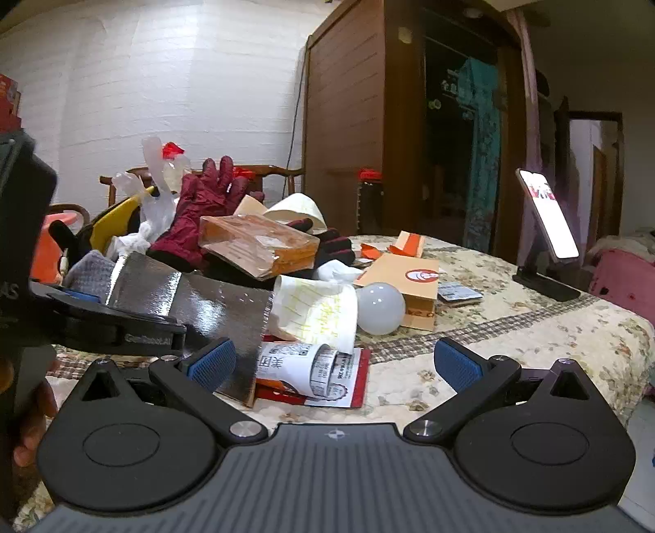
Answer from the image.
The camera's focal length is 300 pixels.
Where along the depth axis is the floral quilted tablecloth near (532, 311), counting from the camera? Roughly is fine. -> Roughly 32 centimetres.
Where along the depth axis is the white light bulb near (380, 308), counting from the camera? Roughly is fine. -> Roughly 26 centimetres.
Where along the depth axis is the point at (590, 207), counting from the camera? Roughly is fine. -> Roughly 246 centimetres.
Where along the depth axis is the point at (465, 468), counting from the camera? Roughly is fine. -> Roughly 4 centimetres.
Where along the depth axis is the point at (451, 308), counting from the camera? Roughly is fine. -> Roughly 33 centimetres.
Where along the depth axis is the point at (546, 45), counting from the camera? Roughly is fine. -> Roughly 184 centimetres.
